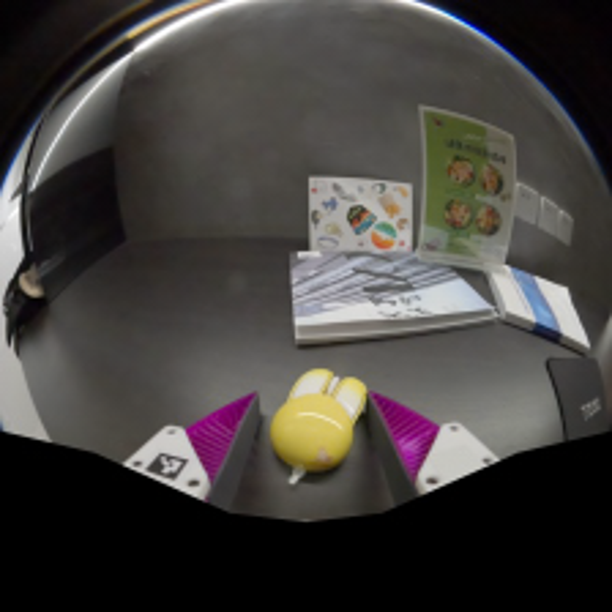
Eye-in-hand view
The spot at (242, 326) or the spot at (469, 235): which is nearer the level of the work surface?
the spot at (242, 326)
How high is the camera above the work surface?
around 19.0 cm
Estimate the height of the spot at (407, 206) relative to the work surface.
around 10.2 cm
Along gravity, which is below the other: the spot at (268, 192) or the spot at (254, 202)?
the spot at (254, 202)
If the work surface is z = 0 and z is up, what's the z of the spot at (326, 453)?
around 4.0 cm
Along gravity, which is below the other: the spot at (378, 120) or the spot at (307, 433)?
the spot at (307, 433)
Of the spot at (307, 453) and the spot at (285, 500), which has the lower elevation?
the spot at (285, 500)
